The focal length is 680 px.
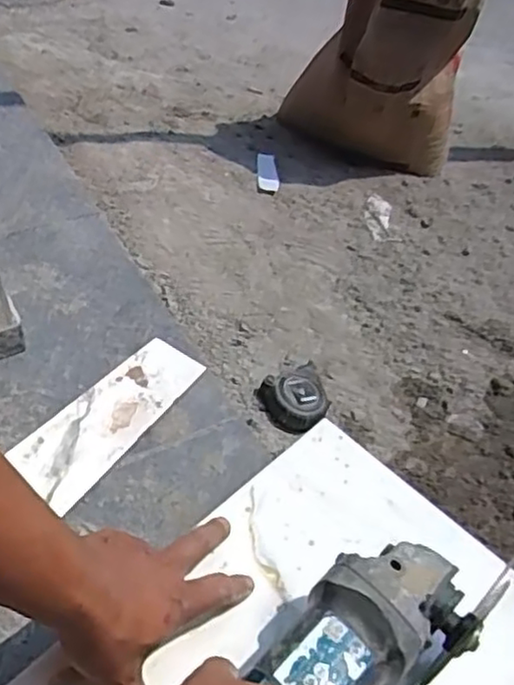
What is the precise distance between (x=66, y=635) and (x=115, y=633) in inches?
1.13

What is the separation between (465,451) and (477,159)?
2.824 ft

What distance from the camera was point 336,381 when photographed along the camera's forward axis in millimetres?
891

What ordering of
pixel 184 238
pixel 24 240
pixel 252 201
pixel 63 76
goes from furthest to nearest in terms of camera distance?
pixel 63 76, pixel 252 201, pixel 184 238, pixel 24 240

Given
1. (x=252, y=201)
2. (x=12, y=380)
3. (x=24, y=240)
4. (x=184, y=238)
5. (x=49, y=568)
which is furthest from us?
(x=252, y=201)

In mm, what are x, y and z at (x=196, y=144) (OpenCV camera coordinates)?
(-118, -387, 1295)

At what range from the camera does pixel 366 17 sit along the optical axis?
1140 mm

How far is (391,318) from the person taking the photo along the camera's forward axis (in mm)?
1028

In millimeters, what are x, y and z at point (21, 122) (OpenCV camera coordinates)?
(-411, -384, 1128)

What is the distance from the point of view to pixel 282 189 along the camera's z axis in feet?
4.007

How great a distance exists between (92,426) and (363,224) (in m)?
0.685

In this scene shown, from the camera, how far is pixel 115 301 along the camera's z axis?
839mm

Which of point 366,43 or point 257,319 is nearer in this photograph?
point 257,319

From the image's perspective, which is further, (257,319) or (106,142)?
(106,142)

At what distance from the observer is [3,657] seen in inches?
21.68

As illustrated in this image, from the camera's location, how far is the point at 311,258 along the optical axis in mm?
1071

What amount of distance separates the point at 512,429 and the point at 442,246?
0.437m

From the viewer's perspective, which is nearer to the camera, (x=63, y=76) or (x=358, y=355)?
(x=358, y=355)

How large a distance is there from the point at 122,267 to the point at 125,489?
0.336m

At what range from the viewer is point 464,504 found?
785 mm

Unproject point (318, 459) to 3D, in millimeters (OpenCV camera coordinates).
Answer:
(52, 102, 627)

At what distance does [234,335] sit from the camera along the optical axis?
2.904 feet

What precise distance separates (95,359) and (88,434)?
109mm
